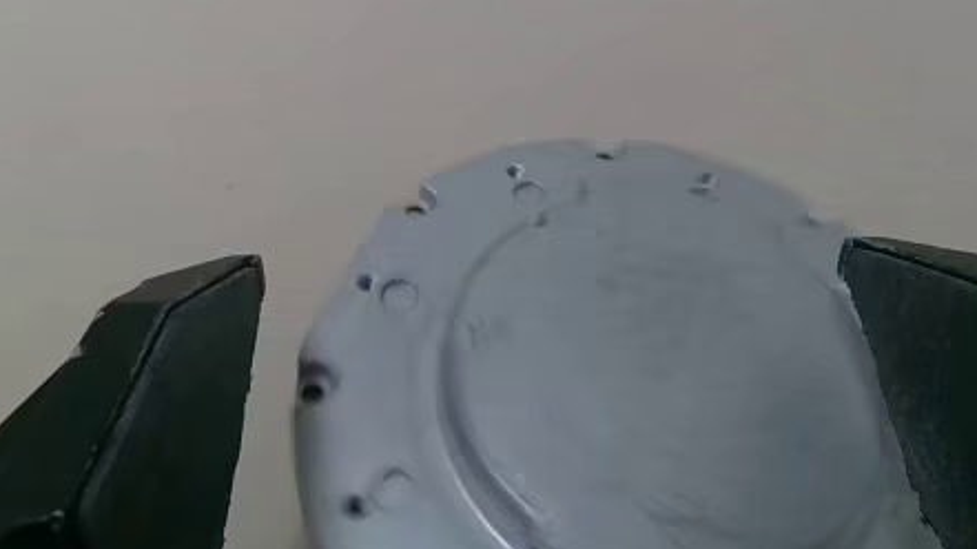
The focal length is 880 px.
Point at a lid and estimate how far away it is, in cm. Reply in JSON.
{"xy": [654, 406], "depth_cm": 9.5}
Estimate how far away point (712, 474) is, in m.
0.090
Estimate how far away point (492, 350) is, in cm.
9.8
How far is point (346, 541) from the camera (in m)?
0.084
